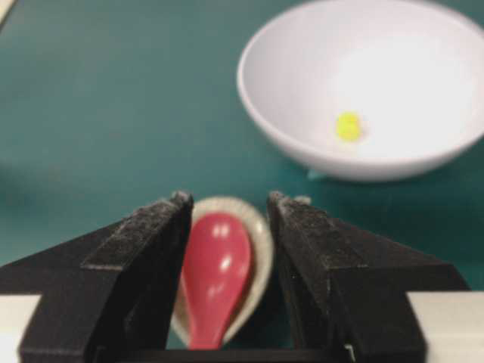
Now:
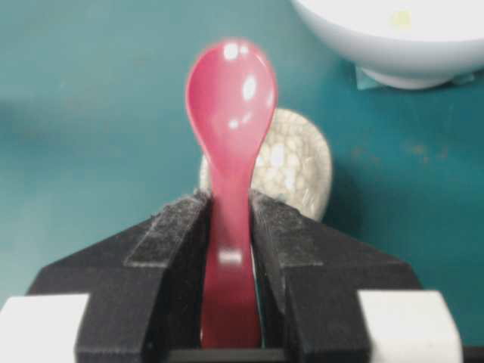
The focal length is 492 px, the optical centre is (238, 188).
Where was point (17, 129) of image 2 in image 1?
[0, 192]
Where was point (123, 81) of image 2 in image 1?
[101, 152]
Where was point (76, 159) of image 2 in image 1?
[50, 225]
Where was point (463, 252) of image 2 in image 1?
hidden
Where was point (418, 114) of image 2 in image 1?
[359, 206]
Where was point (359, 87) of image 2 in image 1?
[310, 176]
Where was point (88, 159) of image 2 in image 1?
[61, 226]
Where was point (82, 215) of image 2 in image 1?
hidden
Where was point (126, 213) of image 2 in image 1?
hidden
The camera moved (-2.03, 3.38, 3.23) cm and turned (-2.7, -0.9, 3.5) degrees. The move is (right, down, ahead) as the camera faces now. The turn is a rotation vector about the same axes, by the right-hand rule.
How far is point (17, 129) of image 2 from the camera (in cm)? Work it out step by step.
Match in image 1: (0, 192)
Lens distortion: small
Corrected for the turn = (0, 192) rotated by (2.7, 0.9, -3.5) degrees = (9, 183)
Parallax in y = 183 − 129 = 54 px
Pixels from centre = 183 − 188 = -5 px
Depth = (focal length × move down − pixels from centre × move ahead) ÷ parallax = (492 × 3.38 − (-5) × 3.23) ÷ 54 = (1662.96 − (-16.15)) ÷ 54 = 1679.11 ÷ 54 = 31.1 cm
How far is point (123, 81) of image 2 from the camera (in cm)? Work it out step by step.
Match in image 1: (101, 152)
Lens distortion: small
Corrected for the turn = (101, 152) rotated by (2.7, 0.9, -3.5) degrees = (106, 137)
Parallax in y = 137 − 81 = 56 px
Pixels from centre = 137 − 188 = -51 px
Depth = (focal length × move down − pixels from centre × move ahead) ÷ parallax = (492 × 3.38 − (-51) × 3.23) ÷ 56 = (1662.96 − (-164.73)) ÷ 56 = 1827.69 ÷ 56 = 32.6 cm
